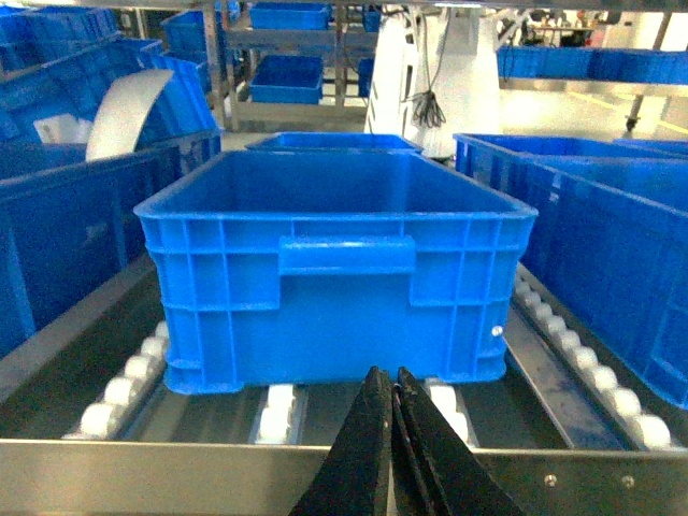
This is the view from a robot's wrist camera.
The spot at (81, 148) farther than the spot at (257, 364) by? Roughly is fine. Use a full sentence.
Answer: The distance from the camera to the spot at (81, 148) exceeds that to the spot at (257, 364) by 13 inches.
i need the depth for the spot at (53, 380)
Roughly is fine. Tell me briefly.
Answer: The depth of the spot at (53, 380) is 15 inches.
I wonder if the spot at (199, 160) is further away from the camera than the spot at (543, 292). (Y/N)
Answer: Y
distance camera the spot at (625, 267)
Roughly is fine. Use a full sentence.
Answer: The range from the camera to the spot at (625, 267) is 17 inches.
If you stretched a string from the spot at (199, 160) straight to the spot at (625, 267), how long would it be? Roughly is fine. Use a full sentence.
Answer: The Euclidean distance from the spot at (199, 160) to the spot at (625, 267) measures 34 inches.
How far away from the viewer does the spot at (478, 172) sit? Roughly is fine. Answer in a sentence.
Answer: The camera's distance to the spot at (478, 172) comes out to 38 inches.
